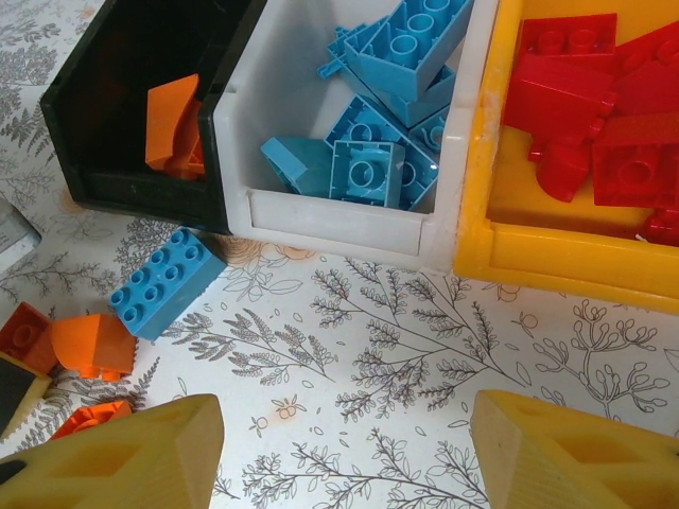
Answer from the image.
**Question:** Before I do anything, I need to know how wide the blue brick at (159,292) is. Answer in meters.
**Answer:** The blue brick at (159,292): about 0.035 m.

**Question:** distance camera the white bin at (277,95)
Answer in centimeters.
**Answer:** It's about 22.7 cm away.

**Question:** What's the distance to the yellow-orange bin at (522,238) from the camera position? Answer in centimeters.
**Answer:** Its depth is about 17.3 cm.

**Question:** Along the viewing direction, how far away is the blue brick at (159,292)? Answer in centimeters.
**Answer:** It's about 23.4 cm away.

